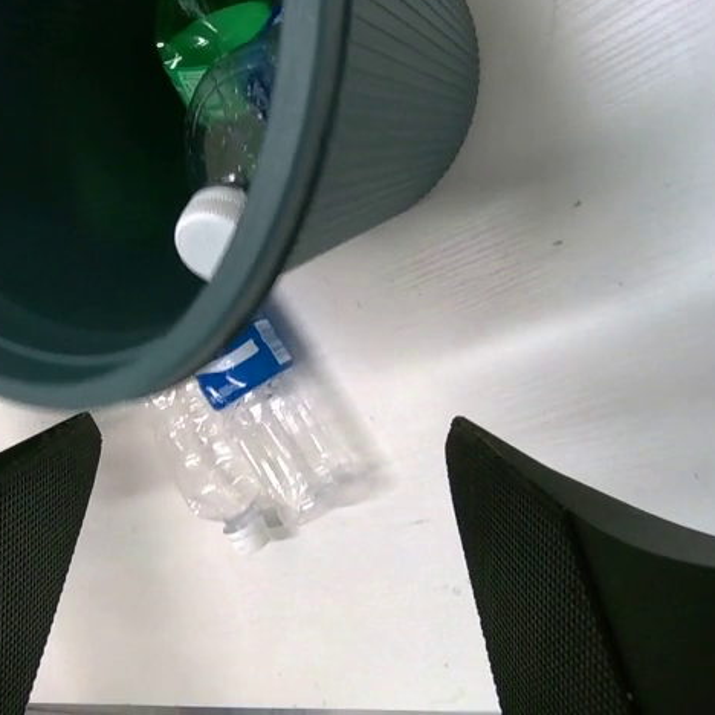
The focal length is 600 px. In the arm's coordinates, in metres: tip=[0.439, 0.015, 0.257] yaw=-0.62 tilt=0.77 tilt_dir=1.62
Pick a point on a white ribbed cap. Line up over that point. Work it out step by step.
White ribbed cap: pixel (213, 211)
Spot straight below the gripper: (499, 280)
Offset right in the image ≈ -0.038 m
Offset up in the image ≈ 0.049 m
Image right, in the arm's axes = (cos(yaw), sin(yaw)) = (cos(-0.62), sin(-0.62)) = (0.814, -0.581)
Image up, in the arm's axes = (-sin(yaw), cos(yaw)) = (0.581, 0.814)
Move = offset right · image right + offset up · image up = -0.038 · (0.814, -0.581) + 0.049 · (0.581, 0.814) = (-0.002, 0.062) m
Goal = tip + move = (0.439, 0.015) + (-0.002, 0.062) = (0.437, 0.077) m
Length of the move = √((-0.002)² + 0.062²) = 0.062 m
Lined up before moving (within 0.02 m)? 0.062 ≥ 0.02, so no
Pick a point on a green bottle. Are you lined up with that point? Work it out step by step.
Green bottle: pixel (207, 19)
Spot straight below the gripper: (499, 280)
Offset right in the image ≈ -0.131 m
Offset up in the image ≈ 0.130 m
Image right, in the arm's axes = (cos(yaw), sin(yaw)) = (cos(-0.62), sin(-0.62)) = (0.814, -0.581)
Image up, in the arm's axes = (-sin(yaw), cos(yaw)) = (0.581, 0.814)
Move = offset right · image right + offset up · image up = -0.131 · (0.814, -0.581) + 0.130 · (0.581, 0.814) = (-0.031, 0.182) m
Goal = tip + move = (0.439, 0.015) + (-0.031, 0.182) = (0.408, 0.197) m
Length of the move = √((-0.031)² + 0.182²) = 0.185 m
Lined up (within 0.02 m)? 0.185 ≥ 0.02, so no
